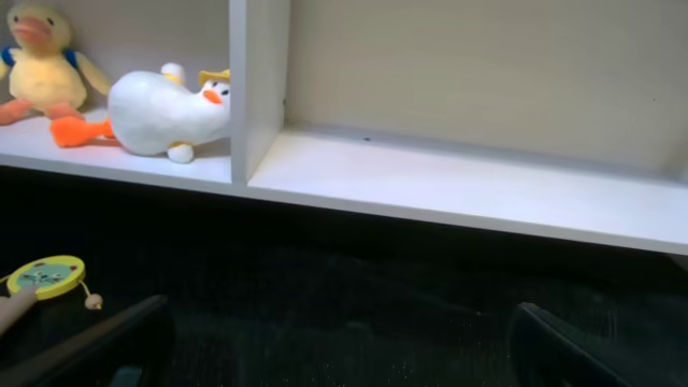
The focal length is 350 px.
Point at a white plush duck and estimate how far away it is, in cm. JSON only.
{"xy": [166, 118], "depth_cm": 30.6}
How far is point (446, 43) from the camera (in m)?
0.433
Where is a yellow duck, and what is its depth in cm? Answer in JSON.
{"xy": [44, 65], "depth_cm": 36.6}
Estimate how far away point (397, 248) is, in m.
0.401
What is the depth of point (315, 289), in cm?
33.0
